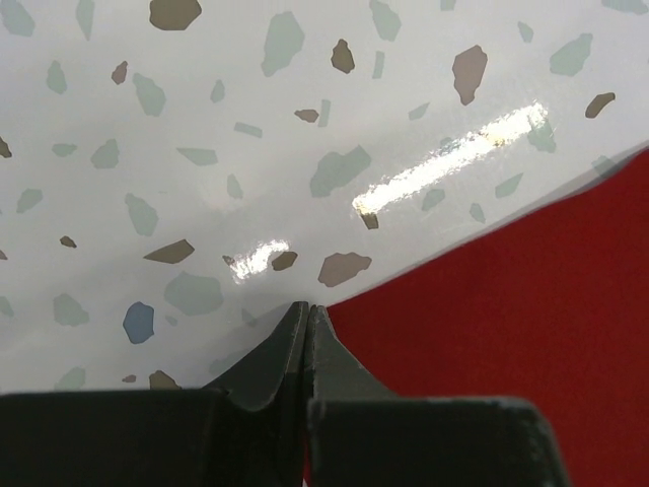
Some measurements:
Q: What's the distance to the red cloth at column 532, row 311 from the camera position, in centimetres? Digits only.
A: 16.5
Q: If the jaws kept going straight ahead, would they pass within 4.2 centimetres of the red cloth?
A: No
